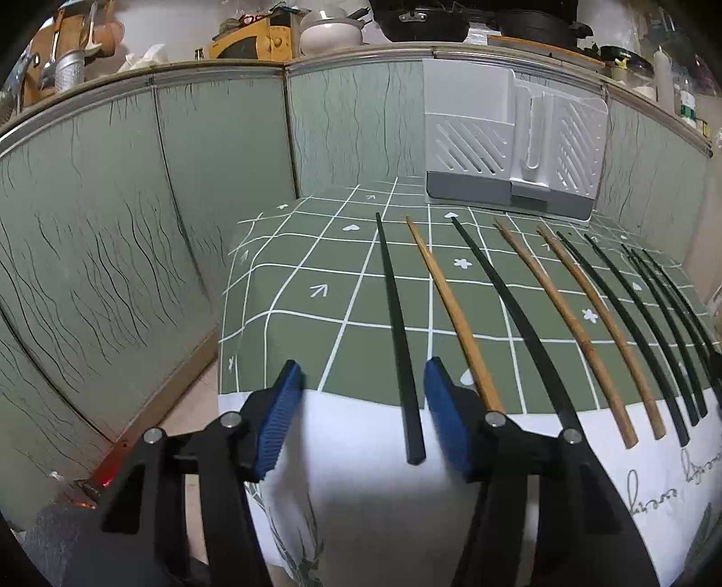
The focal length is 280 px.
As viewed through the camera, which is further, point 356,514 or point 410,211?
point 410,211

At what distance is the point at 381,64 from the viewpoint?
528mm

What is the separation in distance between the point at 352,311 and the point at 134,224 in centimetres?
52.7

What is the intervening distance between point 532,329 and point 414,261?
10.1cm

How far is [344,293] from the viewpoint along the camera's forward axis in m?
0.179

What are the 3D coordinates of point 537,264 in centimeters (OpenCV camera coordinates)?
(14.3, -2.9, 19.2)

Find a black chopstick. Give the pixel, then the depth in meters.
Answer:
[400, 343], 0.144 meters

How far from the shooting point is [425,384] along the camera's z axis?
0.120 metres

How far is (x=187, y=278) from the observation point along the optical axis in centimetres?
56.5

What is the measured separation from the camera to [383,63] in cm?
52.5

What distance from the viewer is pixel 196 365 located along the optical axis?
2.079 feet

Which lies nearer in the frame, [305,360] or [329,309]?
[305,360]

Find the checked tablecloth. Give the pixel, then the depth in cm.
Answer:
(316,253), 22.1 cm

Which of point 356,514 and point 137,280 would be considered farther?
point 137,280

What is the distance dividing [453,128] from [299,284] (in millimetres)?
237

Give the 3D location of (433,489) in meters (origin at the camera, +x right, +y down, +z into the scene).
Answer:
(0.027, 0.070, 0.083)

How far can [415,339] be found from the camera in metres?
0.146

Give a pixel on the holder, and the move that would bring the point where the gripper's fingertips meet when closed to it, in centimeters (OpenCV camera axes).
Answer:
(469, 145), offset (12.2, -20.8, 12.9)

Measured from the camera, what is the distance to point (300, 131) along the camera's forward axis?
2.403ft

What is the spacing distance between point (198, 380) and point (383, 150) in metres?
0.819
